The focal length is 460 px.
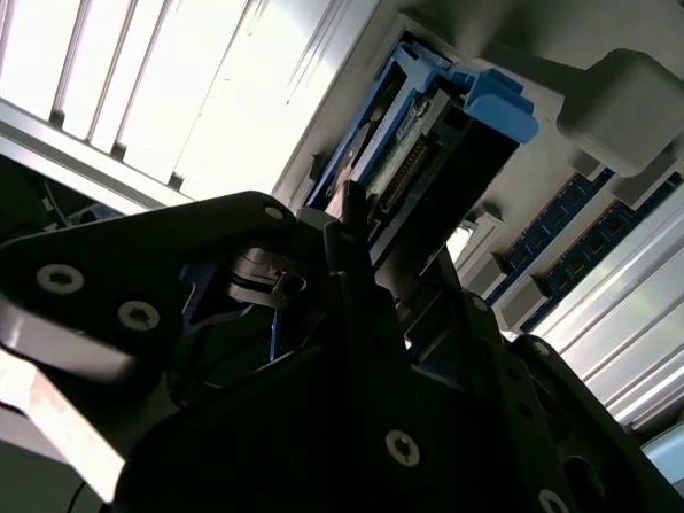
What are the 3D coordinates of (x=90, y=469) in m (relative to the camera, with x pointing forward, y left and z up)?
(0.067, 0.038, -0.032)

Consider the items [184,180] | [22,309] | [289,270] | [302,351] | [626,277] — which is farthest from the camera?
[626,277]

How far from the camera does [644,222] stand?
1.013 feet

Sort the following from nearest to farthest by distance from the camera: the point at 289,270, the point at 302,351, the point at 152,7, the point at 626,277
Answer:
the point at 302,351, the point at 289,270, the point at 152,7, the point at 626,277

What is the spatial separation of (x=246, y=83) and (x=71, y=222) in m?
1.145

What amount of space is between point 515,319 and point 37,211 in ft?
4.274

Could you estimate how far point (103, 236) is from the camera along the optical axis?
8.1 cm

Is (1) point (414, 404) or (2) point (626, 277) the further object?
(2) point (626, 277)

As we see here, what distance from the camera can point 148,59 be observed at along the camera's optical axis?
0.265 metres

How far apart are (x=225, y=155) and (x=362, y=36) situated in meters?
0.111

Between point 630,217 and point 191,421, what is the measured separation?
294 mm

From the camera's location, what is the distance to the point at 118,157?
296 millimetres

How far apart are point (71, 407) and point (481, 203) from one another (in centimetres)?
26.8

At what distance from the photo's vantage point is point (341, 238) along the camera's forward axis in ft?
0.385

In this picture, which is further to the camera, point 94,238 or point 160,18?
point 160,18

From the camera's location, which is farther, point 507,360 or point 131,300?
point 507,360

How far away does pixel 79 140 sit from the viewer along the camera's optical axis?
289 mm

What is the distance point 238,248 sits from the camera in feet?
0.333

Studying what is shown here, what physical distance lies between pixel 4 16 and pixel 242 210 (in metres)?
0.255

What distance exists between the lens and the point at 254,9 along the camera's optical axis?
0.251 meters

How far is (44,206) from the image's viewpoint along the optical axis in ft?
3.936

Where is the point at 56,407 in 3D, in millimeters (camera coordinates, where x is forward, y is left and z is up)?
(67, 43, -23)

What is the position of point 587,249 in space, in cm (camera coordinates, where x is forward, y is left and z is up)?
(29.6, -16.1, 0.4)
